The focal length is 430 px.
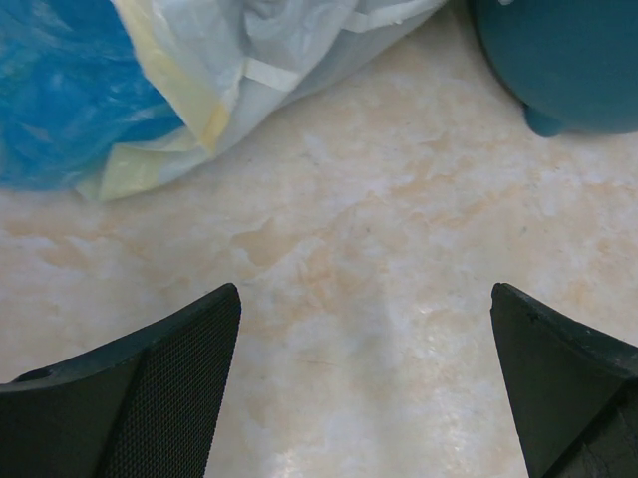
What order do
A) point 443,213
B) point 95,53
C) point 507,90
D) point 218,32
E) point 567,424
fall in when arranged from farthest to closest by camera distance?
1. point 507,90
2. point 443,213
3. point 95,53
4. point 218,32
5. point 567,424

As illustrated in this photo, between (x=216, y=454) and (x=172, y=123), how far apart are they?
0.180 metres

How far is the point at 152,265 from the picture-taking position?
0.267m

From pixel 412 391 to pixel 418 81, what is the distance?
227 millimetres

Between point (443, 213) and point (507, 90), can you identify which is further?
point (507, 90)

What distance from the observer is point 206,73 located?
188mm

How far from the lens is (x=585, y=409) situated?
0.260 feet

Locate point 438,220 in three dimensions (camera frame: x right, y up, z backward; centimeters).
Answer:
(8.5, 1.3, -30.1)

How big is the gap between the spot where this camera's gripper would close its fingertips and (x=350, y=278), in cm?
13.4

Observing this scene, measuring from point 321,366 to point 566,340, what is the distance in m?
0.192

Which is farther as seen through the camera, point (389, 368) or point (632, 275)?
point (632, 275)

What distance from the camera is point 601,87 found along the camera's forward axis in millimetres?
255

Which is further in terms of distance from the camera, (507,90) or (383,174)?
(507,90)

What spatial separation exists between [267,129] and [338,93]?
0.197ft

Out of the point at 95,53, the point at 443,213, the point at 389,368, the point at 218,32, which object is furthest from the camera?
the point at 443,213

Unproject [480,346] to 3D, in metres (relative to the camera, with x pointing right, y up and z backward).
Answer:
(0.111, -0.073, -0.284)

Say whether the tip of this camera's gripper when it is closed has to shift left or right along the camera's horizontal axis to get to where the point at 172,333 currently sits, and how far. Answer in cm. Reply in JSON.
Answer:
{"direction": "left", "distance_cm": 4.9}

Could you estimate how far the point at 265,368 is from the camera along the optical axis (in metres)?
0.263

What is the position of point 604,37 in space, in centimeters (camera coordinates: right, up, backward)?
(16.4, 11.7, -22.9)

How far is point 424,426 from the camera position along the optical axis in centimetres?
26.7

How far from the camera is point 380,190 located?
300mm

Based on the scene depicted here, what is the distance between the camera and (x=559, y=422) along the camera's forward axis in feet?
0.296

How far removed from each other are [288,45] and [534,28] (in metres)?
0.176

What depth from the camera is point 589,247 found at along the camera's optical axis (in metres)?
0.315

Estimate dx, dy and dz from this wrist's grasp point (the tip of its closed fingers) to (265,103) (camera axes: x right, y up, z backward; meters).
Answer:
(-0.042, 0.085, -0.065)

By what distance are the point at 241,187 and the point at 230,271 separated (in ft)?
0.180

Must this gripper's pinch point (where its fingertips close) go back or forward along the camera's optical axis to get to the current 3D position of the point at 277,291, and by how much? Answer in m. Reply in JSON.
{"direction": "forward", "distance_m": 0.126}
